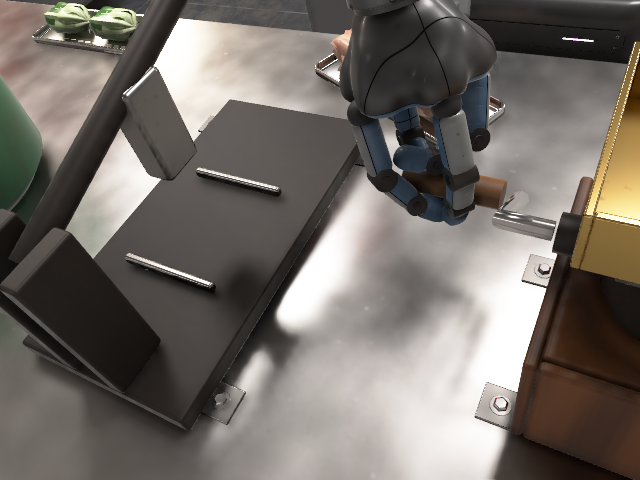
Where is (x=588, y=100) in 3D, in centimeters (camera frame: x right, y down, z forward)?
(26.9, -14.0, 55.6)

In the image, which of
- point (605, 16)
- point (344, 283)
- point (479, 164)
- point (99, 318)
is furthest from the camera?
point (605, 16)

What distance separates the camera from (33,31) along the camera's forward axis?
0.905m

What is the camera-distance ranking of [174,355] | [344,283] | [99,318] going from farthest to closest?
[344,283] → [174,355] → [99,318]

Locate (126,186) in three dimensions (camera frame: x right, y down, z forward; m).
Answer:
(-0.213, -0.059, 0.611)

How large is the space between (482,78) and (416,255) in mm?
164

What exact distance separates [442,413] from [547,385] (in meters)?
0.106

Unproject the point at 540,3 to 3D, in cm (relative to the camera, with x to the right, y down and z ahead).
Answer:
(24.3, -26.0, 61.1)

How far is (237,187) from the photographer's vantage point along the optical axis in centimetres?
54.6

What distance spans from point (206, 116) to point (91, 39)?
316 mm

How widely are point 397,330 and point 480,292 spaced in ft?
0.242

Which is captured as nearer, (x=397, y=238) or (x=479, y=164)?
(x=397, y=238)

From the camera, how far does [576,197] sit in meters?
0.360

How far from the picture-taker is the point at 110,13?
0.808 metres

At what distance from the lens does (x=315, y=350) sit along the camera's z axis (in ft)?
1.439

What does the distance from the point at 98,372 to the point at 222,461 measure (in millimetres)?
109

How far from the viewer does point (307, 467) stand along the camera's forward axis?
1.257ft

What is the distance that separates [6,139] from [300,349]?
0.396 metres

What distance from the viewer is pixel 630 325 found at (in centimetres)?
28.9

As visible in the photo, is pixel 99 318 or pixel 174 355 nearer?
pixel 99 318

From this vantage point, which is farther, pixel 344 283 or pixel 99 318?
pixel 344 283

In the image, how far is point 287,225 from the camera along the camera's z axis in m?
0.501

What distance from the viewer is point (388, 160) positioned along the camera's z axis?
0.382 meters
